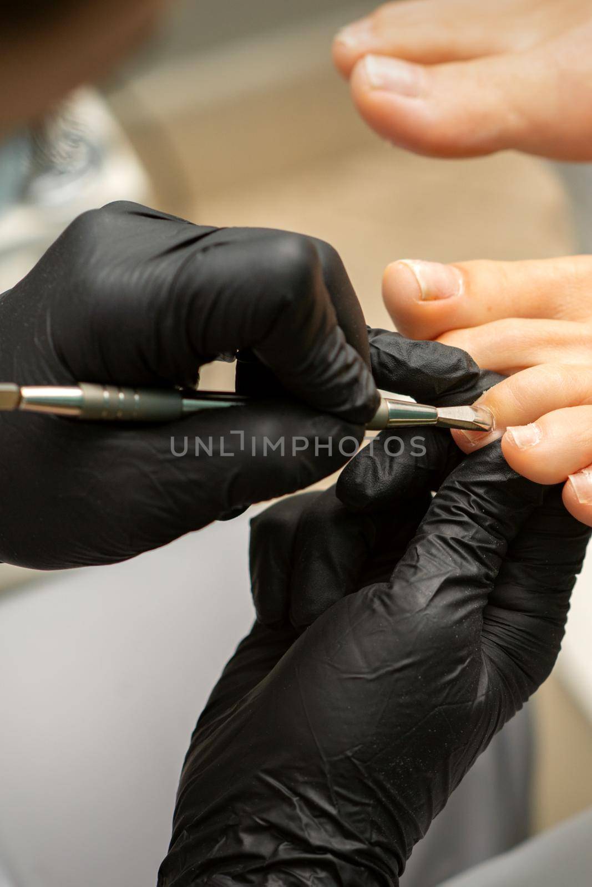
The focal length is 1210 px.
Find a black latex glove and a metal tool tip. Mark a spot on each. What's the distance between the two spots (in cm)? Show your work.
Black latex glove: at (363, 492), depth ≈ 32.1 cm
Metal tool tip: at (466, 418), depth ≈ 32.2 cm
Offset in the image plane ≈ 3.4 cm
Depth offset = 32.2 - 32.1 = 0.1 cm
Total distance = √(offset in the image plane² + depth offset²) = √(3.4² + 0.1²) = 3.4 cm
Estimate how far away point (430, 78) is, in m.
0.461
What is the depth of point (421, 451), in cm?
32.9
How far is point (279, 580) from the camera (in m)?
0.337
